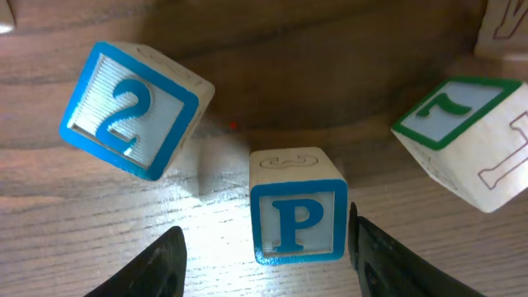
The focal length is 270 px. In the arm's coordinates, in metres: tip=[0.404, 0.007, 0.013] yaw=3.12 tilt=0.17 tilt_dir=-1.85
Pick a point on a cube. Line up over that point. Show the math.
Cube: at (298, 184)
Going straight down, the gripper lands at: (261, 245)
Offset right in the picture: about 0.010 m
Offset up in the picture: about 0.027 m
Picture right, in the arm's axes = (cos(yaw), sin(yaw)) = (cos(3.12), sin(3.12)) = (-1.000, 0.022)
Picture up, in the arm's axes = (-sin(yaw), cos(yaw)) = (-0.022, -1.000)
Move = offset right * picture right + offset up * picture up = 0.010 * (-1.000, 0.022) + 0.027 * (-0.022, -1.000) = (-0.011, -0.027) m
Goal = tip + move = (0.404, 0.007) + (-0.011, -0.027) = (0.393, -0.020) m
Length of the move = sqrt((-0.011)^2 + (-0.027)^2) = 0.029 m
Lined up to begin with (within 0.02 m)? 0.029 >= 0.02, so no
